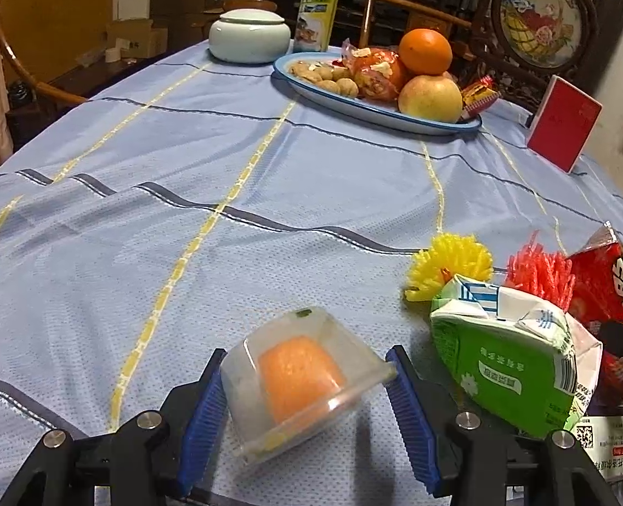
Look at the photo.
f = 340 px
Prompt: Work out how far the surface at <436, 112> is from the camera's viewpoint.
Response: approximately 361 millimeters

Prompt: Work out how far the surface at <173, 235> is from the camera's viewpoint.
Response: approximately 191 millimeters

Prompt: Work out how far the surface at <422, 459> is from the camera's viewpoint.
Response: approximately 70 millimeters

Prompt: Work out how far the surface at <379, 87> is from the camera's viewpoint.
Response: approximately 393 millimeters

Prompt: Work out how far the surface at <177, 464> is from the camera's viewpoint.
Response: approximately 60 millimeters

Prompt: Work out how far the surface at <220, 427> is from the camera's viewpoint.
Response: approximately 120 millimeters

